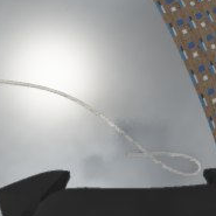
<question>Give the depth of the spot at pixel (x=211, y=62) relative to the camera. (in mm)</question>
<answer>~1229 mm</answer>
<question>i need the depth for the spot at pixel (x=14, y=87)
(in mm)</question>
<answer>~303 mm</answer>
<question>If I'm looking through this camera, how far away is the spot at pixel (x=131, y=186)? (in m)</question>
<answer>~0.328 m</answer>
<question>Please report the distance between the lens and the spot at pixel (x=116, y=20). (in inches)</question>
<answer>~12.4 in</answer>
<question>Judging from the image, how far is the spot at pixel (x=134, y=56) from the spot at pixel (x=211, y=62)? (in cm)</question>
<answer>~113.5 cm</answer>
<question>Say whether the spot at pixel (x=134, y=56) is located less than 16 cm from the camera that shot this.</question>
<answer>No</answer>
